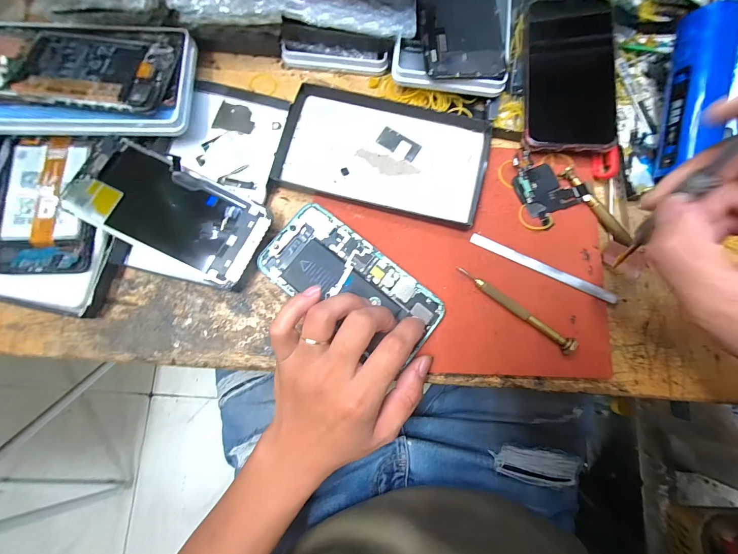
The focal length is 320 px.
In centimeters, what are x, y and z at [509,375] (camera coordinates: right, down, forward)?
(11.6, 8.1, 26.3)

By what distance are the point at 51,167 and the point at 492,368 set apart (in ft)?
1.279

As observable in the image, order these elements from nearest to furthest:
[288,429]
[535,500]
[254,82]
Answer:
[288,429] < [254,82] < [535,500]

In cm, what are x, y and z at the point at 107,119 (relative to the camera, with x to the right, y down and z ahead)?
(-20.3, -12.2, 24.6)

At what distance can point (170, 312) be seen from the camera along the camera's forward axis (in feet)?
0.860

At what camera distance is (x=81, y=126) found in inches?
9.87

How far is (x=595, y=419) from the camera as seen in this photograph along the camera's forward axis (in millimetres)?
779

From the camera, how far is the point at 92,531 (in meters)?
0.816

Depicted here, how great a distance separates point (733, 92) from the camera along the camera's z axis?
0.266 m

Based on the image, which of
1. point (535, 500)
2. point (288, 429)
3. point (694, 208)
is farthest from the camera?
point (535, 500)

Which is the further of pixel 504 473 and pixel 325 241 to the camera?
pixel 504 473

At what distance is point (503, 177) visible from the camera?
28.6 cm

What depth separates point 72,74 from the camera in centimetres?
24.4

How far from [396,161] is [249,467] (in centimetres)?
28.1

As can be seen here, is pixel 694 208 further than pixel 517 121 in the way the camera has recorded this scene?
No

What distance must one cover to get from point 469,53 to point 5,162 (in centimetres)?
38.7

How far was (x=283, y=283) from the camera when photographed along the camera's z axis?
262 mm

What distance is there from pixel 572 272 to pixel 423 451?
25.9 cm

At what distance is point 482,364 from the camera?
0.263 m

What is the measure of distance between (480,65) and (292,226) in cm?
21.2

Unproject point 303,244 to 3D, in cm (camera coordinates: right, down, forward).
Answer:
(-5.5, -2.7, 26.8)

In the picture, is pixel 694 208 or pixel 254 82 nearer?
pixel 694 208

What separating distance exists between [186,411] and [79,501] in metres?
0.291
